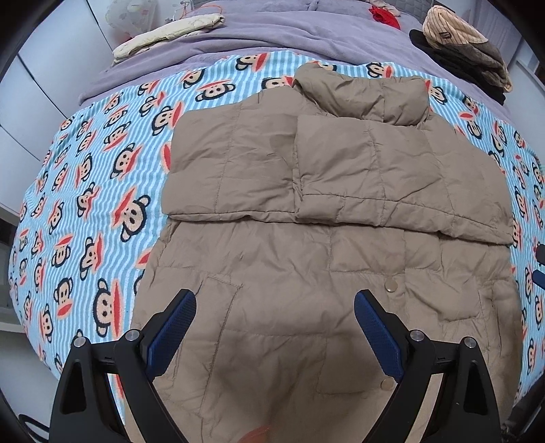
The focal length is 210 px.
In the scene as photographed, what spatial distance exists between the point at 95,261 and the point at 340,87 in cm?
46.0

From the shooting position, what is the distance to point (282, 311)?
7.01 inches

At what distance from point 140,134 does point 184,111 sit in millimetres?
100

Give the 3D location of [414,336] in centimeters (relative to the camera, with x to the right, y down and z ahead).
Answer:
(5.7, 4.2, 6.4)

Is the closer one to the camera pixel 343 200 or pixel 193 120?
pixel 343 200

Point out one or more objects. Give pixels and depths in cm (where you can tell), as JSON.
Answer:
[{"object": "blue striped monkey-print blanket", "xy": [102, 190], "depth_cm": 28.4}, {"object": "purple duvet", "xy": [272, 30]}, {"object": "cream folded cloth", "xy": [167, 34]}]

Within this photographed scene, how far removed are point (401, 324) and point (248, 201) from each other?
180 millimetres

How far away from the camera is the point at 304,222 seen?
0.726ft

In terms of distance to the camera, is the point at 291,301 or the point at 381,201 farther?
the point at 381,201

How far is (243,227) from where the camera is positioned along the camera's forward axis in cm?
21.9

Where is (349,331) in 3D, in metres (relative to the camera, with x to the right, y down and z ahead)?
(0.065, 0.085, 0.161)

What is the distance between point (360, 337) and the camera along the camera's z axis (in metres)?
0.158

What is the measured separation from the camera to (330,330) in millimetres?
164

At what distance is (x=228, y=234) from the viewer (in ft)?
0.711

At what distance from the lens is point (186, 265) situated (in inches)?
8.14

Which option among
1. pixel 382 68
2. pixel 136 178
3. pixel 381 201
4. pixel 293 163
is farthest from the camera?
pixel 382 68

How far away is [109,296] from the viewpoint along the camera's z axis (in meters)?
0.216

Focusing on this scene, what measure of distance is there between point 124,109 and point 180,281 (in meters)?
0.489
